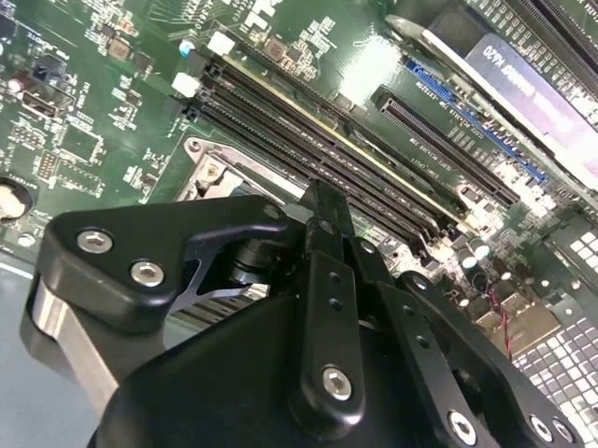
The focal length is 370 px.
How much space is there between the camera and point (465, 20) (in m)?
0.089

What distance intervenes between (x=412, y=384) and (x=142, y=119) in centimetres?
15.8

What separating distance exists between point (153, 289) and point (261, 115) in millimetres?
117

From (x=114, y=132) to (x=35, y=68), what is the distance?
3.7 cm

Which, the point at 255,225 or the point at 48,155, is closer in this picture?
the point at 255,225

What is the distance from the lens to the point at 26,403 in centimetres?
25.3

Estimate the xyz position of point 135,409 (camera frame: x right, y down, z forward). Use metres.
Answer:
(-0.023, 0.026, 0.051)

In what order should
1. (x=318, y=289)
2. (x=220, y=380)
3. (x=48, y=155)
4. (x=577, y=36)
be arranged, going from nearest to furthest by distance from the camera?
(x=220, y=380)
(x=318, y=289)
(x=577, y=36)
(x=48, y=155)

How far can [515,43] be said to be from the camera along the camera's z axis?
155 mm

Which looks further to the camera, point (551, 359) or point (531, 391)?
point (551, 359)

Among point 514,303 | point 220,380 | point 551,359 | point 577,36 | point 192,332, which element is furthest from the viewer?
point 192,332

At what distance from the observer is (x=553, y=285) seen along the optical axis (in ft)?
0.698

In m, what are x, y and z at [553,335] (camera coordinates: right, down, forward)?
(0.142, 0.063, 0.203)

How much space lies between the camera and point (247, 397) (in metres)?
0.061

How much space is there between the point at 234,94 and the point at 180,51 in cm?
2.8

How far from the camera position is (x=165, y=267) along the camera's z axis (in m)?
0.074

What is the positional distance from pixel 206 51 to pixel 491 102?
0.103m

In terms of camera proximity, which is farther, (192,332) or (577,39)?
(192,332)

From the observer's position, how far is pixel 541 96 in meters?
0.098

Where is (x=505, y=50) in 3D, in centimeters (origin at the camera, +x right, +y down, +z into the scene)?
(5.2, -4.3, 9.1)

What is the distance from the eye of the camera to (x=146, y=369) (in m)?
0.058

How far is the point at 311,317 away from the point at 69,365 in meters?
0.050

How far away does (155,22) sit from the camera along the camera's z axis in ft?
0.486
